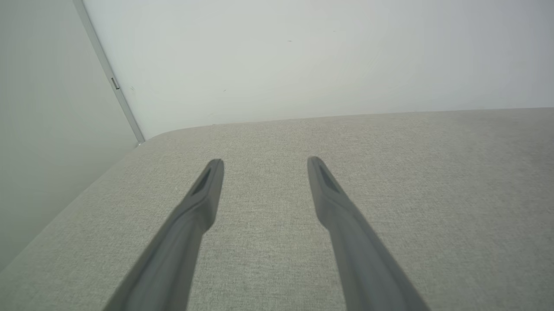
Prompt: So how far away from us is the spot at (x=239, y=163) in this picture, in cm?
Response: 34.5 cm

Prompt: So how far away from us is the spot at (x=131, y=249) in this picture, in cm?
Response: 22.9 cm

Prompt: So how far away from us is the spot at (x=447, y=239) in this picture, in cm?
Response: 20.1 cm

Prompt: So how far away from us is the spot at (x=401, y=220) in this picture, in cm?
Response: 22.5 cm

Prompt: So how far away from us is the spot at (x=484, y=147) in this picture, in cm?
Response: 31.3 cm

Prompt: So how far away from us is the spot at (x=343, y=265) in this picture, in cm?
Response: 6.5 cm

